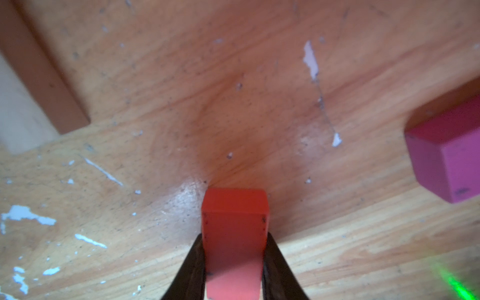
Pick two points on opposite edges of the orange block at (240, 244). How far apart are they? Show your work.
Physical size ≈ 2.9 cm
Opposite edges: (203, 244), (265, 244)
Size in pixels = 265 - 203 = 62 px
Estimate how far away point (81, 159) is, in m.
0.083
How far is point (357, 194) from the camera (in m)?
0.085
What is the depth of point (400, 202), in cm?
8.5
